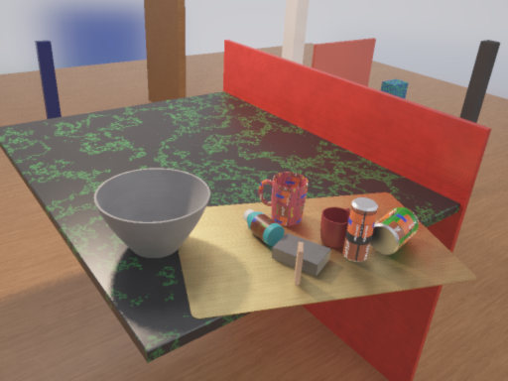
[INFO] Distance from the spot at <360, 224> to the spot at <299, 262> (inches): 6.2
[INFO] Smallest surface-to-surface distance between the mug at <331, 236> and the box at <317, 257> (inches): 1.6
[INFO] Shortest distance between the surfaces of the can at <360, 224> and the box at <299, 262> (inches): 4.8
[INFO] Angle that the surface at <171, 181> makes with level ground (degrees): 70
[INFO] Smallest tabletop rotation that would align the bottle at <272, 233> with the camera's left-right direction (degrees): 54
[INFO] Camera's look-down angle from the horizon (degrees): 28
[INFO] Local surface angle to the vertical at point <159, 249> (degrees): 31
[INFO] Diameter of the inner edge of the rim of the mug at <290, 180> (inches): 3.2
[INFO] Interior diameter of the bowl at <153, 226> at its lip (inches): 8.9
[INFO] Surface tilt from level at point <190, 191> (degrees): 67
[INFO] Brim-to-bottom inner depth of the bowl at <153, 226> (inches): 4.6
